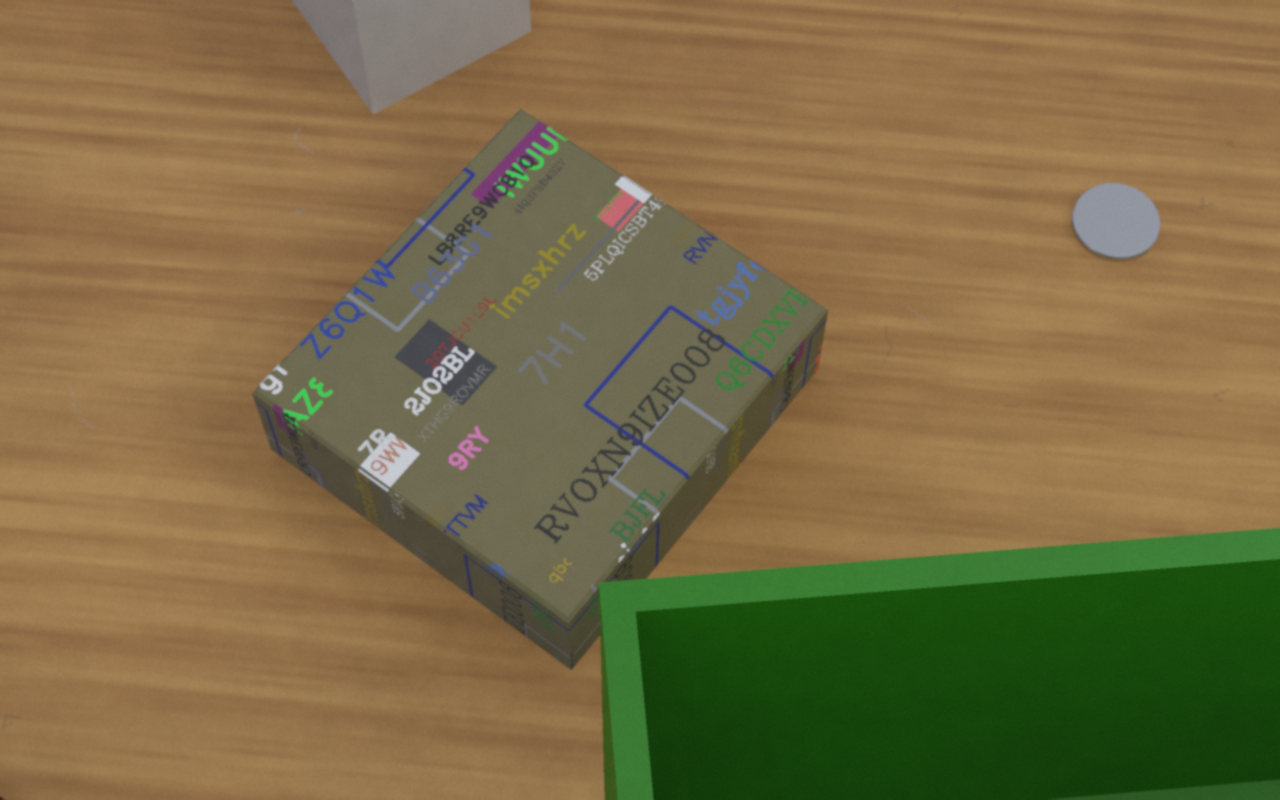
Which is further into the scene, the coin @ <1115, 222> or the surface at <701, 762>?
the coin @ <1115, 222>
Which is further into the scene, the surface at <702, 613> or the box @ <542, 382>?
the box @ <542, 382>
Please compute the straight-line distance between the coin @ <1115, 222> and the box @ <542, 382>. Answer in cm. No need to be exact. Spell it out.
thirteen centimetres
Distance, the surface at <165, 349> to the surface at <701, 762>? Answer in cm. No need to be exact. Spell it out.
sixteen centimetres
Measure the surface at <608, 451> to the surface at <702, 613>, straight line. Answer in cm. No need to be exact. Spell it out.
eleven centimetres
